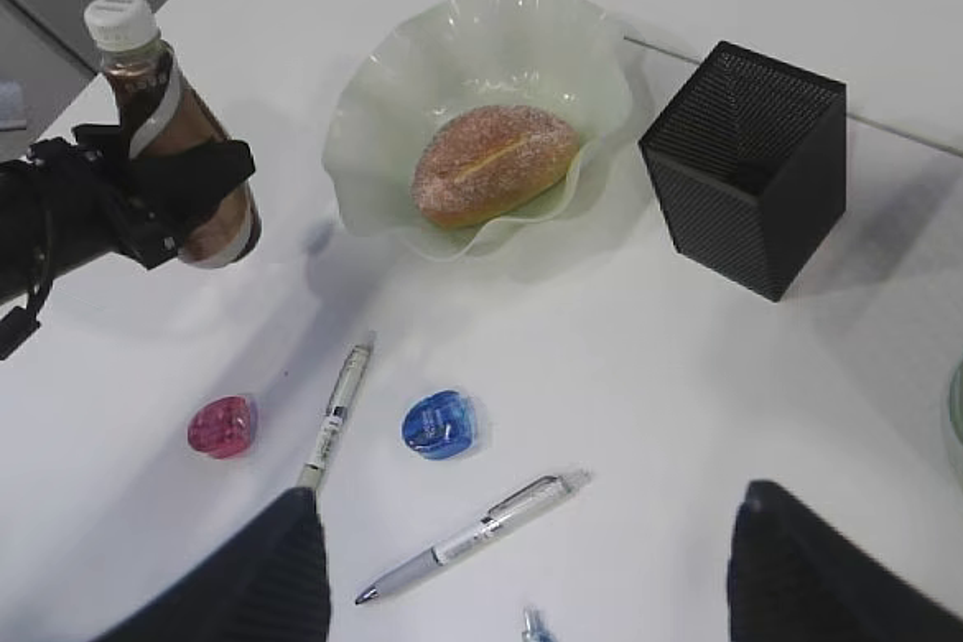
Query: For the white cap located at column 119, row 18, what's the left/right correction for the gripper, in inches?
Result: I'd say 7.7 inches to the left.
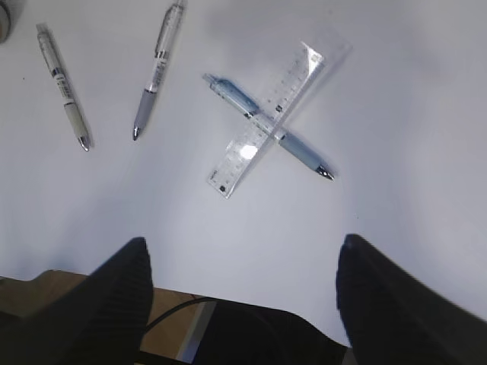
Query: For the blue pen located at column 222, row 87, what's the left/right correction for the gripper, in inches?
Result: I'd say 0.5 inches to the left.
